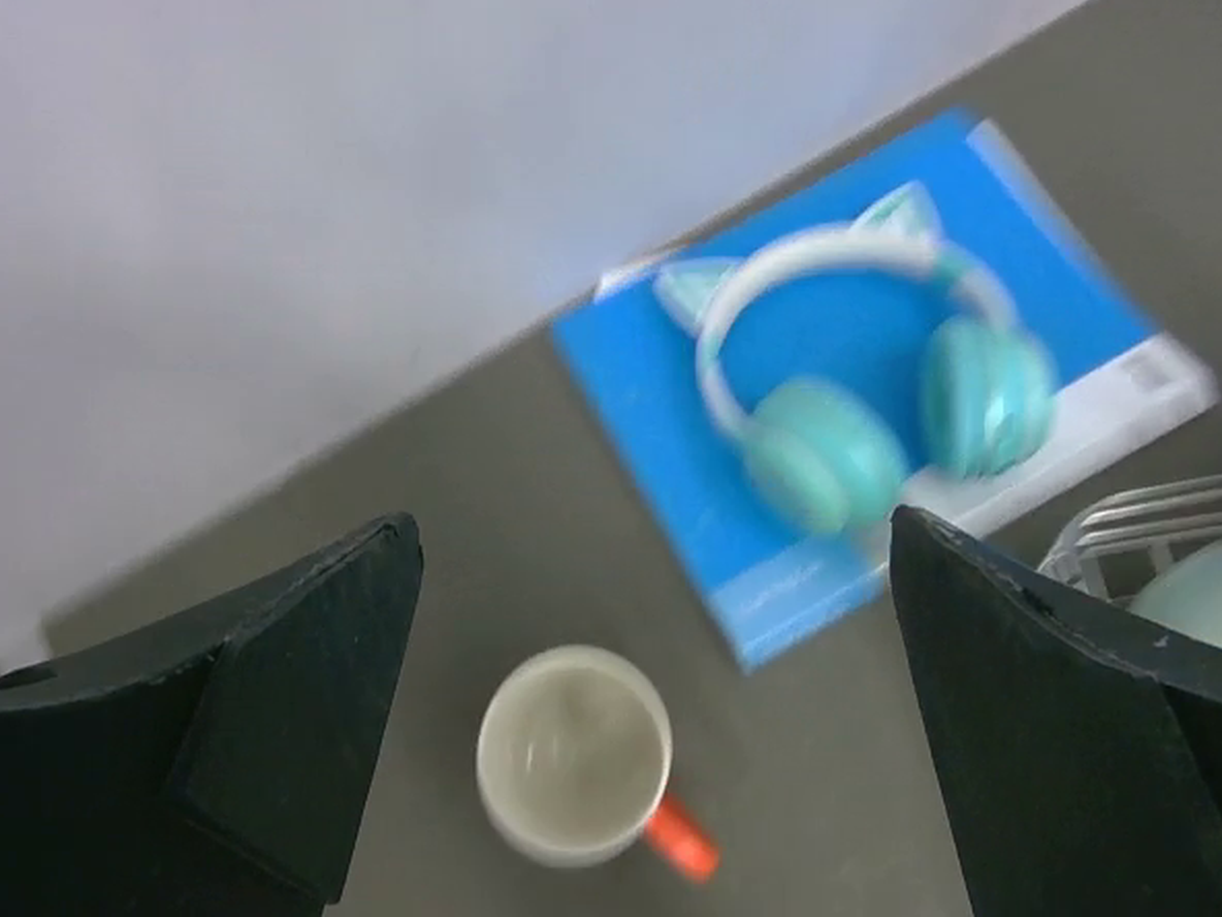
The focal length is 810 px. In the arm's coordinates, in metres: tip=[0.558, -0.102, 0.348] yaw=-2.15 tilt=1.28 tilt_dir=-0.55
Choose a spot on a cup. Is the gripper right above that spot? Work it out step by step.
Cup: at (574, 752)
Spot straight below the gripper: (706, 684)
Gap right in the image ≈ -0.054 m
Gap up in the image ≈ -0.036 m
Image right, in the arm's axes = (cos(yaw), sin(yaw)) = (cos(-2.15), sin(-2.15)) = (-0.547, -0.837)
Image up, in the arm's axes = (-sin(yaw), cos(yaw)) = (0.837, -0.547)
Move = gap right * image right + gap up * image up = -0.054 * (-0.547, -0.837) + (-0.036) * (0.837, -0.547) = (-0.001, 0.065) m
New position = tip + move = (0.558, -0.102) + (-0.001, 0.065) = (0.557, -0.037) m
Length of the move = sqrt((-0.001)^2 + 0.065^2) = 0.065 m
Lined up (within 0.02 m)? 0.065 >= 0.02, so no
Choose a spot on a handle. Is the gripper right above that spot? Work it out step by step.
Handle: at (673, 835)
Spot straight below the gripper: (706, 684)
Gap right in the image ≈ -0.015 m
Gap up in the image ≈ -0.071 m
Image right, in the arm's axes = (cos(yaw), sin(yaw)) = (cos(-2.15), sin(-2.15)) = (-0.547, -0.837)
Image up, in the arm's axes = (-sin(yaw), cos(yaw)) = (0.837, -0.547)
Move = gap right * image right + gap up * image up = -0.015 * (-0.547, -0.837) + (-0.071) * (0.837, -0.547) = (-0.051, 0.051) m
New position = tip + move = (0.558, -0.102) + (-0.051, 0.051) = (0.507, -0.051) m
Length of the move = sqrt((-0.051)^2 + 0.051^2) = 0.072 m
Lined up (within 0.02 m)? 0.072 >= 0.02, so no
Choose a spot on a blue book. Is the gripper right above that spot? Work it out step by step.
Blue book: at (950, 178)
Spot straight below the gripper: (706, 684)
Gap right in the image ≈ 0.164 m
Gap up in the image ≈ 0.306 m
Image right, in the arm's axes = (cos(yaw), sin(yaw)) = (cos(-2.15), sin(-2.15)) = (-0.547, -0.837)
Image up, in the arm's axes = (-sin(yaw), cos(yaw)) = (0.837, -0.547)
Move = gap right * image right + gap up * image up = 0.164 * (-0.547, -0.837) + 0.306 * (0.837, -0.547) = (0.166, -0.305) m
New position = tip + move = (0.558, -0.102) + (0.166, -0.305) = (0.724, -0.407) m
Length of the move = sqrt(0.166^2 + (-0.305)^2) = 0.347 m
Lined up (within 0.02 m)? 0.347 >= 0.02, so no
